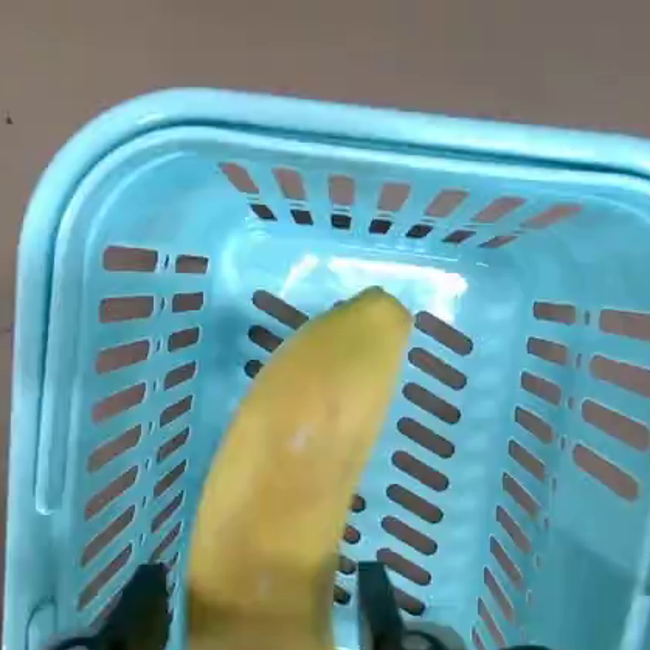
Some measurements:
To aim directly at the basket at (x=56, y=295), the end effector must shift, in its own camera frame, up.
Measured along the approach axis, the fingertips are short of the basket at (x=56, y=295) by 0.7 inches.
Taken left-right from the claw, the basket at (x=56, y=295) is located 2.3 inches left.
